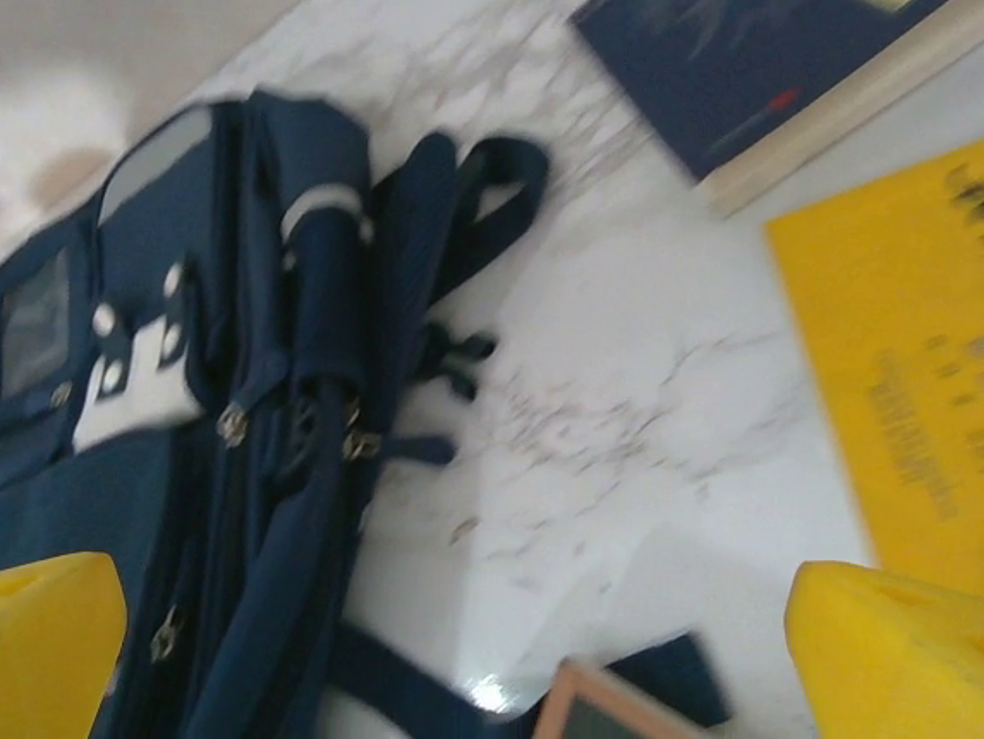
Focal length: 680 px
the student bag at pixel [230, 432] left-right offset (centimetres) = left 8.9
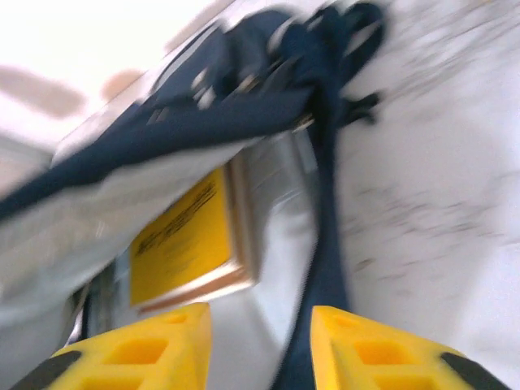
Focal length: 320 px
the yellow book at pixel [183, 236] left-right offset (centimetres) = left 7.5
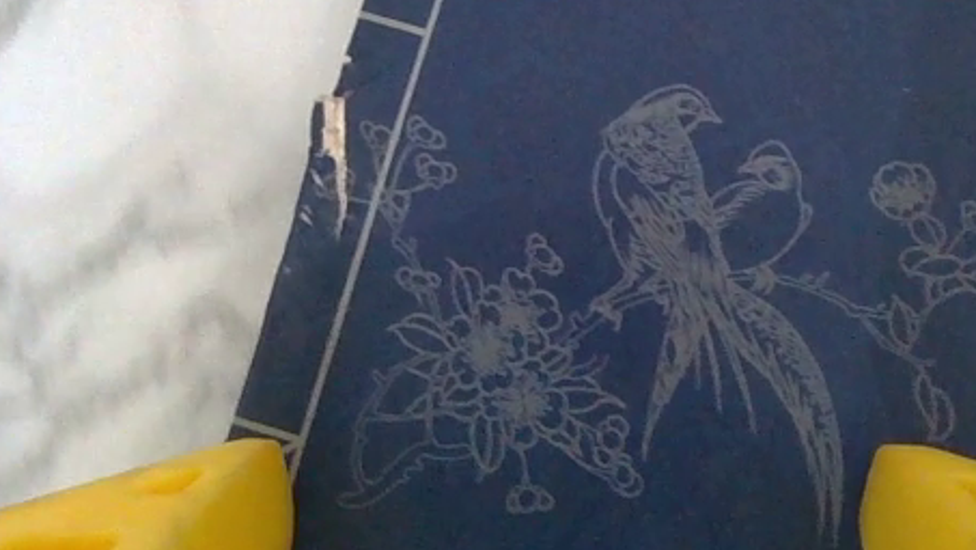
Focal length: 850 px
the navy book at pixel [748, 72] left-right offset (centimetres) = right 2.0
